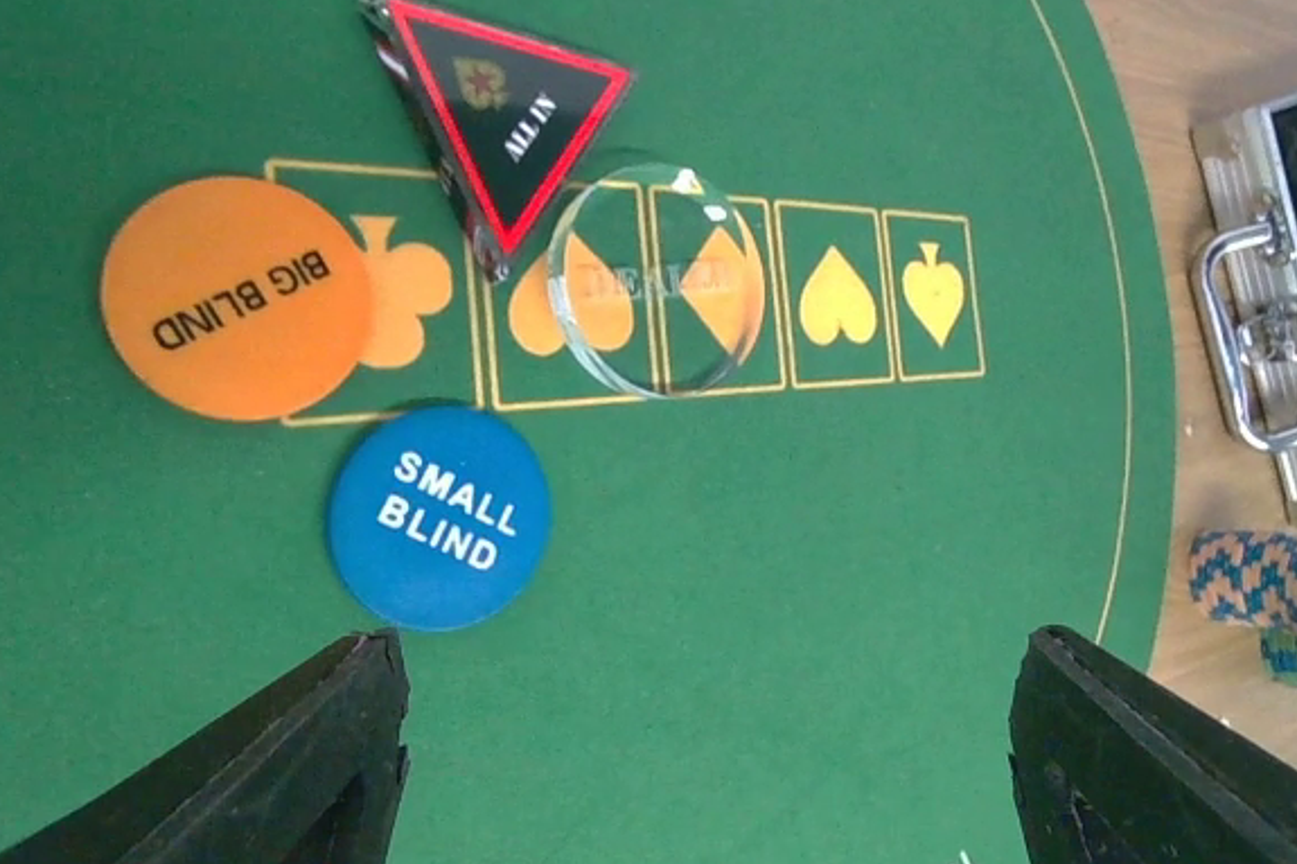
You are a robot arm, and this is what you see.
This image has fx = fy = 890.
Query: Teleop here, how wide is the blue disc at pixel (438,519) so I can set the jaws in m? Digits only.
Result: 0.048
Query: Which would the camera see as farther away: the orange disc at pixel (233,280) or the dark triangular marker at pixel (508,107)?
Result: dark triangular marker
